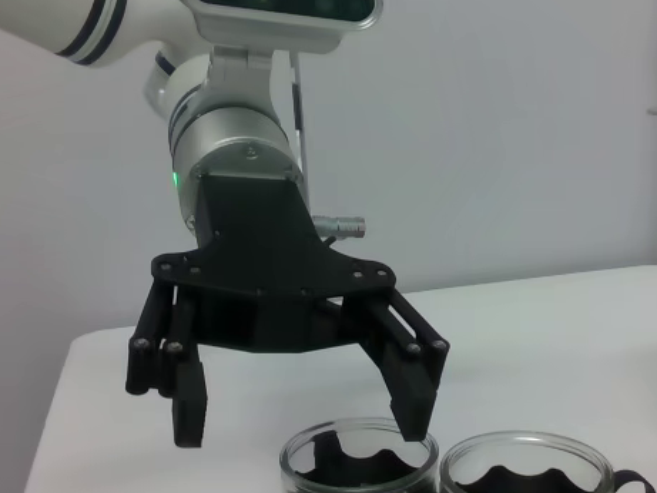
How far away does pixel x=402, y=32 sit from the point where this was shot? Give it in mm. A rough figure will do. Somewhere near 823 mm.
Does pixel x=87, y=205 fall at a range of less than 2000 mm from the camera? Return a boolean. true
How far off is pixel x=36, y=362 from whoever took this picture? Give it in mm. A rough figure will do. 867 mm or so.
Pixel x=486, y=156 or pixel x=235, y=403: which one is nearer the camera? Pixel x=235, y=403 sits closer.
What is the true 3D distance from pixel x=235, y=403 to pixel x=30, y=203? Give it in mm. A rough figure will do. Close to 334 mm.
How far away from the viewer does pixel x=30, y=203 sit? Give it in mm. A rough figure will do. 826 mm.
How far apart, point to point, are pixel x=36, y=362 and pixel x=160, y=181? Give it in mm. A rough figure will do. Roughly 219 mm in a straight line.
